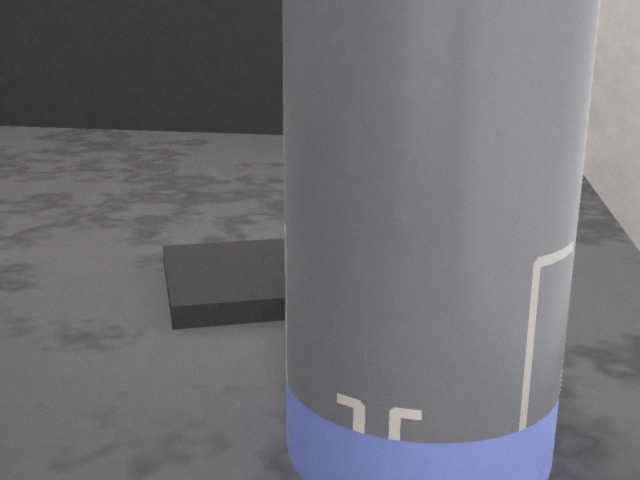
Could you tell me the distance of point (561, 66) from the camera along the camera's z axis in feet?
0.366

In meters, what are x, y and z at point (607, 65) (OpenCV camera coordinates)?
(0.991, -0.602, 2.668)

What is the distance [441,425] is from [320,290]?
0.094 ft

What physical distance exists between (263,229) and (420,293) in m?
0.185

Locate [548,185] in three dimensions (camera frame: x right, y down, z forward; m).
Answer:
(0.034, -0.008, 0.116)

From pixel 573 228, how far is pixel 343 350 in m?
0.042

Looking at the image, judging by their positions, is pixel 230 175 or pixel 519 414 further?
pixel 230 175

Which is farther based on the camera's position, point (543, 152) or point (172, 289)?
point (172, 289)

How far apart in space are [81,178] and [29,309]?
17.9 cm

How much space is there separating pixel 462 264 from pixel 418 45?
32 millimetres

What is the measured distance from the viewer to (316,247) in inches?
4.87

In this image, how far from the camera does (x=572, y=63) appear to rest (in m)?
0.113

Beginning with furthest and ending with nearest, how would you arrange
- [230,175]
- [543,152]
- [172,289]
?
[230,175] > [172,289] > [543,152]

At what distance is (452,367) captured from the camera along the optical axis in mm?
119

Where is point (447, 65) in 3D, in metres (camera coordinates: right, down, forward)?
(0.018, -0.024, 0.107)

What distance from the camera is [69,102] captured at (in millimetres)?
540

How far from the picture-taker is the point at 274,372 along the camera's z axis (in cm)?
18.1

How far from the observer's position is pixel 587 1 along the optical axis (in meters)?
0.113

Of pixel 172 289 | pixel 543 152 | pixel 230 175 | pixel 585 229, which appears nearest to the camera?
pixel 543 152

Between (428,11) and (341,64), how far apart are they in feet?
0.048

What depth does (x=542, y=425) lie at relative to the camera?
132 mm

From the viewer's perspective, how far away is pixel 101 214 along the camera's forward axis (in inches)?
12.51

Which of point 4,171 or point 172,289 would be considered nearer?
point 172,289
